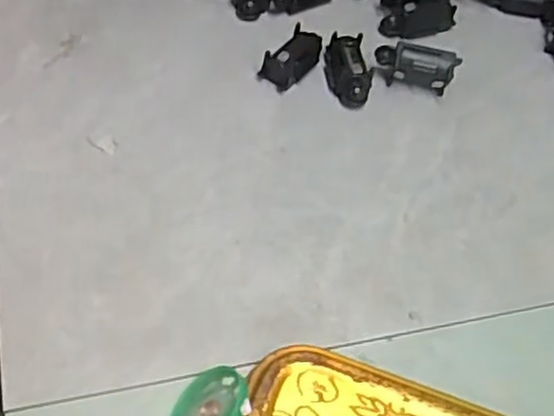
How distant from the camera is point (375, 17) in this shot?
1.168 feet

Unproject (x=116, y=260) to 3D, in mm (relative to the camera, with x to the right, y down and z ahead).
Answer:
(-58, 19, 258)

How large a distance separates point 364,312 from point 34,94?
163mm

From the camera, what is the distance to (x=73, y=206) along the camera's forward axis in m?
0.27

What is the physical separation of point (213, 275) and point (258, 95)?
9.4 cm

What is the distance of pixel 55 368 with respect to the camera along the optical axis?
0.23m

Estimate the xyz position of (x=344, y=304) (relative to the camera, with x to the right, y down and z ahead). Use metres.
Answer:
(0.024, 0.034, 0.259)

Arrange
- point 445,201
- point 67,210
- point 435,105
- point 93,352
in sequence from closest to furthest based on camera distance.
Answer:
point 93,352 < point 67,210 < point 445,201 < point 435,105

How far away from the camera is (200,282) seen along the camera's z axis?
257mm

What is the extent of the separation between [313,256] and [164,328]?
0.207 feet

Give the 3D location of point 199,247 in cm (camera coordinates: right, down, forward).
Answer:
(-2.9, 1.5, 26.6)

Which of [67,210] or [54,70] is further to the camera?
[54,70]

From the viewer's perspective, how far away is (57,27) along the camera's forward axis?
1.069 ft

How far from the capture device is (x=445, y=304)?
0.875ft

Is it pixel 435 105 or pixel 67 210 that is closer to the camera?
pixel 67 210

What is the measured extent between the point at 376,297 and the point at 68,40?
0.585 ft

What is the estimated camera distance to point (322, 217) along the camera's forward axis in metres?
0.28

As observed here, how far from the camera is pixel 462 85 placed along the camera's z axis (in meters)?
0.34

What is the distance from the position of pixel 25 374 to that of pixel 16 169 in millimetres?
83

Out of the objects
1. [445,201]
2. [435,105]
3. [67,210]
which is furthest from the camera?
[435,105]

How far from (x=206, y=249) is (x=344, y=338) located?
0.06 m

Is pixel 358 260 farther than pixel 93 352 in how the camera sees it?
Yes

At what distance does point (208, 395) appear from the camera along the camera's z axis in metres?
0.22
